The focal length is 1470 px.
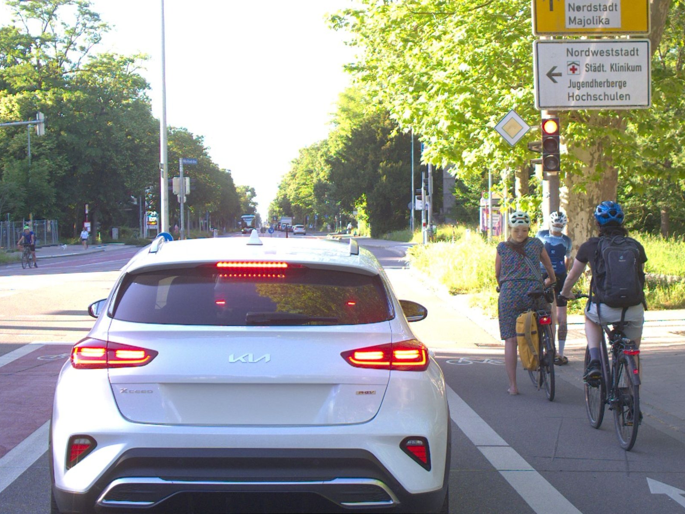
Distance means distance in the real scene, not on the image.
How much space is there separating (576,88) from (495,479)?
13745 mm

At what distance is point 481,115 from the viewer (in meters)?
23.8

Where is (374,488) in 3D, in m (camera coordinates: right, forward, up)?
(0.13, 6.16, -0.96)

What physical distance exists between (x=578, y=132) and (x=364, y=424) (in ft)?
57.6

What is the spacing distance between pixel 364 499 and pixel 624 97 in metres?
17.2

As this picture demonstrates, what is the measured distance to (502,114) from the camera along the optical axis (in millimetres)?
24420

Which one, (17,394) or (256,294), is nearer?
(256,294)

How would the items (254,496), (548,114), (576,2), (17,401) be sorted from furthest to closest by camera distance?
(548,114) > (576,2) > (17,401) > (254,496)

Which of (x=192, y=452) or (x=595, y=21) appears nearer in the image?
(x=192, y=452)

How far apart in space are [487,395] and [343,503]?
7848 millimetres

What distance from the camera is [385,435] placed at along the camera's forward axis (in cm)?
616

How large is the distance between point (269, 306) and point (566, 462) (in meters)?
4.35

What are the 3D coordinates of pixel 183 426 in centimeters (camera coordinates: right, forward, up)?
(-67, 613, -70)

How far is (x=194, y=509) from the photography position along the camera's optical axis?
604cm

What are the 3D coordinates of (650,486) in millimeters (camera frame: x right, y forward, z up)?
(1893, 9051, -1402)

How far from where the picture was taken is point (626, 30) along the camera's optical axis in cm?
2231

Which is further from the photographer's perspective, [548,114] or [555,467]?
[548,114]

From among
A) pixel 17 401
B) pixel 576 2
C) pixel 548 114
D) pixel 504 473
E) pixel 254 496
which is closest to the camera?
pixel 254 496

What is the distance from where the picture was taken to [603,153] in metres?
25.8

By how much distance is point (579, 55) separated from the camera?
2219cm

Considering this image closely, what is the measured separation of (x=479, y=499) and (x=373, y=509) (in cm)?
258

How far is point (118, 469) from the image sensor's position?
242 inches

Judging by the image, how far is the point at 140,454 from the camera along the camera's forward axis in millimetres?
6173
